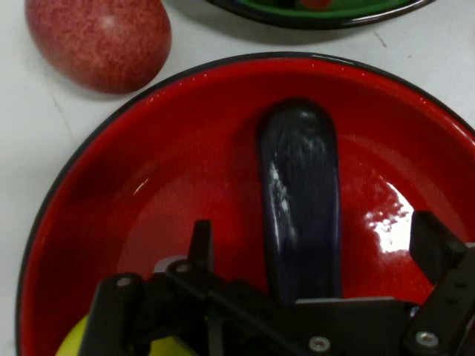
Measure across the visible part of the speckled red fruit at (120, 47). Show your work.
Real size ≈ 5.7 cm
Edges: (37, 47), (170, 47)
Size in the image = 170 - 37 = 133 px
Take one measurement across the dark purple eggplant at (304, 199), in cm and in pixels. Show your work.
Real size ≈ 3.4 cm
Edges: (263, 203), (339, 197)
Size in the image = √((339 - 263)² + (203 - 197)²) = 76 px
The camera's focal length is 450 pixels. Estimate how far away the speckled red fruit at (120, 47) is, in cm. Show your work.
Distance = focal length · real size / size in the image = 450 · 5.7 / 133 = 19.3 cm
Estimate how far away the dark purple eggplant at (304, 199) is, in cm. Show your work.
Distance = focal length · real size / size in the image = 450 · 3.4 / 76 = 20.1 cm
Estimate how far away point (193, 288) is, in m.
0.125
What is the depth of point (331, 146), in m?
0.202
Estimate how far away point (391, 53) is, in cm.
23.8
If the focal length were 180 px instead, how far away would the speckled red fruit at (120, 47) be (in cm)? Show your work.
Distance = focal length · real size / size in the image = 180 · 5.7 / 133 = 7.7 cm
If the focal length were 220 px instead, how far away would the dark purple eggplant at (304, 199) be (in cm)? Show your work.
Distance = focal length · real size / size in the image = 220 · 3.4 / 76 = 9.8 cm
